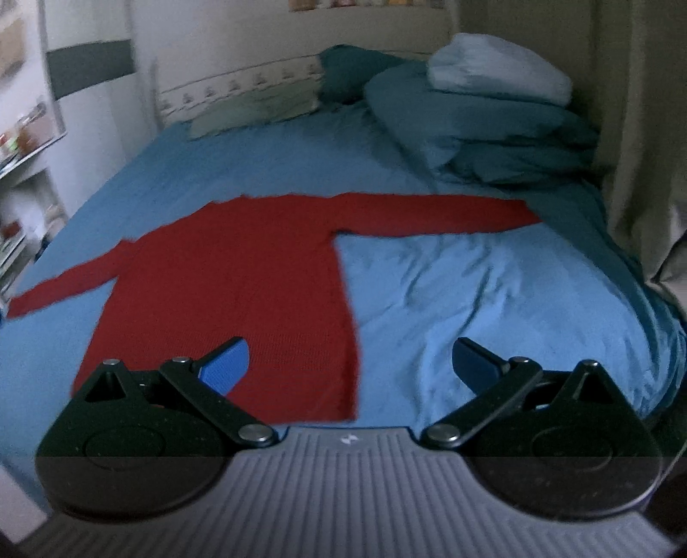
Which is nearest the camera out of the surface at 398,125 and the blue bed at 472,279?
the blue bed at 472,279
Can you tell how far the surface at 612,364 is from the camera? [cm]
32.2 centimetres
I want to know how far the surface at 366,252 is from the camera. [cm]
55.7 centimetres
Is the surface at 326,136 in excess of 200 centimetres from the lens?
nope
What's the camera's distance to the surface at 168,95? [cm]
153.8 centimetres
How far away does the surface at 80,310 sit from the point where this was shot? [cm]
48.2 centimetres
